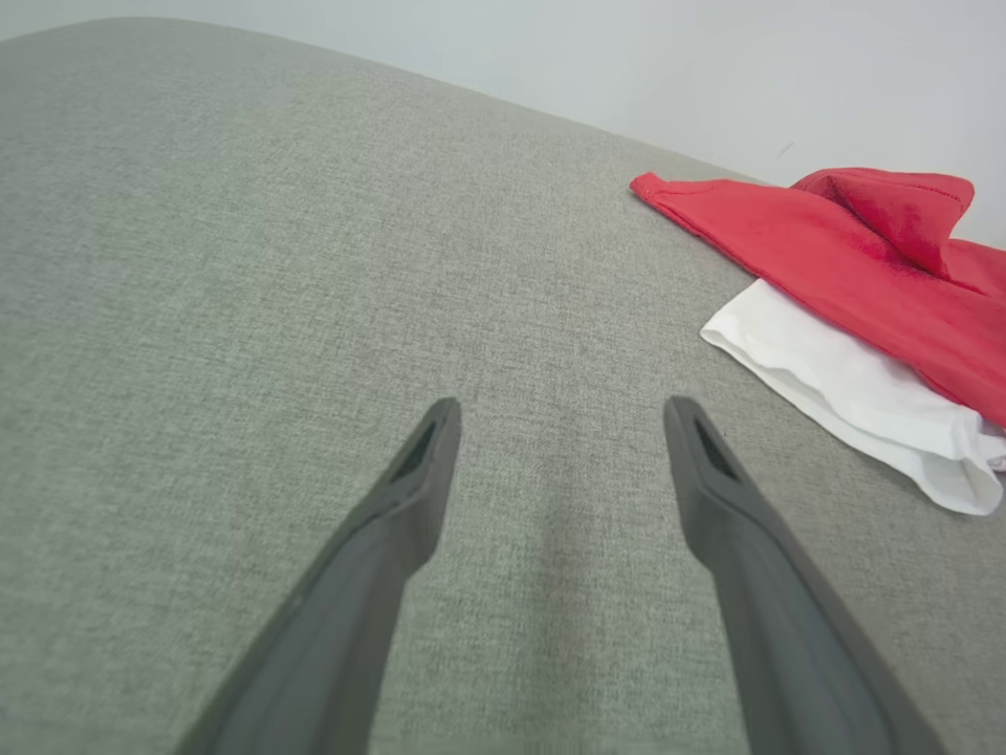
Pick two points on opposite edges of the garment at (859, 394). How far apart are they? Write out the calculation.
Actual size ≈ 12.2 cm
Endpoints: (724, 306), (1001, 486)
Size in the image = √((1001 − 724)² + (486 − 306)²) = 330 px
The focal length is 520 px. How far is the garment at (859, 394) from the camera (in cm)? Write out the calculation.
Distance from the camera = focal length × actual size ÷ size in the image = 520 × 12.2 ÷ 330 = 19.2 cm
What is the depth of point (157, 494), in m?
0.121
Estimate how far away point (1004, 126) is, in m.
0.551
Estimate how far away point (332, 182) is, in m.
0.214
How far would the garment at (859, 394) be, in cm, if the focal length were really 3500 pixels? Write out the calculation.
Distance from the camera = focal length × actual size ÷ size in the image = 3500 × 12.2 ÷ 330 = 129.4 cm
